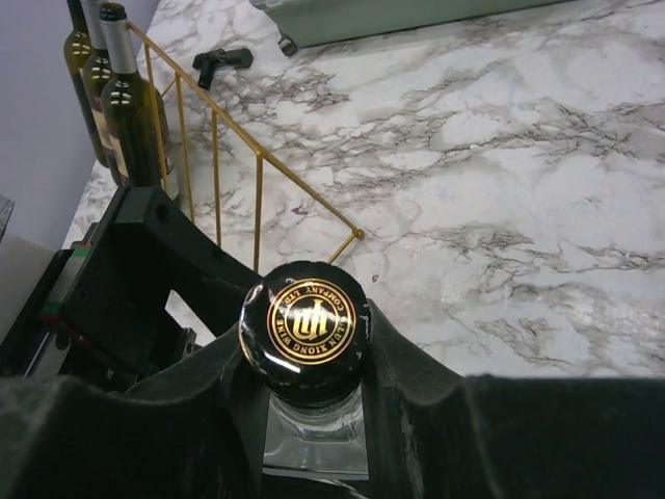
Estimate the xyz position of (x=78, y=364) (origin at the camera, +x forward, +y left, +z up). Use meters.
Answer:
(0.148, 0.095, -0.041)

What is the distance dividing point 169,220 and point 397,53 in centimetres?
48.0

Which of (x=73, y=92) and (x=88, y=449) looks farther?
(x=73, y=92)

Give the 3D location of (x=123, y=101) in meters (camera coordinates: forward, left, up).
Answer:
(0.497, 0.262, 0.186)

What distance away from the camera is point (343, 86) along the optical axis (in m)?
0.571

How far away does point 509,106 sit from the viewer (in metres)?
0.455

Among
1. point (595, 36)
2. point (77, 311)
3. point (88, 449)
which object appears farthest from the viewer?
point (595, 36)

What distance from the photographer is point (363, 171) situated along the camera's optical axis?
1.700 feet

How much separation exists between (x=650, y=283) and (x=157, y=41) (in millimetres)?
943

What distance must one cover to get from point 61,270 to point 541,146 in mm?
440

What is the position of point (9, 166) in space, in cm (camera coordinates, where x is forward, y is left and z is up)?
(71.2, 57.7, 15.2)

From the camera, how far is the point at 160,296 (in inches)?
7.19

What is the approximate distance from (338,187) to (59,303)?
0.415 m

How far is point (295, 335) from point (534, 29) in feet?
1.718

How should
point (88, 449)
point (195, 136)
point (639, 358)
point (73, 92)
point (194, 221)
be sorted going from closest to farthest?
point (88, 449) → point (639, 358) → point (194, 221) → point (195, 136) → point (73, 92)

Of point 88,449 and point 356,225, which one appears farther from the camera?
point 356,225

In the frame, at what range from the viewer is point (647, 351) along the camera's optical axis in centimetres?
34.1

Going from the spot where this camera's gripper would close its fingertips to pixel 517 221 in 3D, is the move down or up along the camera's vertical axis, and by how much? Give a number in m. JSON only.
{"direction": "up", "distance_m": 0.051}

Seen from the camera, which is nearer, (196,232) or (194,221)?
(196,232)

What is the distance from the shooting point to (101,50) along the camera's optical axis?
520 mm

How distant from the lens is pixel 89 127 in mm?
653

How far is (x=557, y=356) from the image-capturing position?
369 millimetres

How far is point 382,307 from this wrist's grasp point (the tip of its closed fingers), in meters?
0.317

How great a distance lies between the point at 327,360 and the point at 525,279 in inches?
14.27

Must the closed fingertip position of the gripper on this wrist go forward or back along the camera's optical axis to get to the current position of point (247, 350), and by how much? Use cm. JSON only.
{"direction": "back", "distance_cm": 5.6}

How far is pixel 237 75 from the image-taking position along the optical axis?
682 mm

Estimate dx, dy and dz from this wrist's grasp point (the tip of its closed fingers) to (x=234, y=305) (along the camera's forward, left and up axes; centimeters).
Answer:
(4.8, 4.3, -0.6)
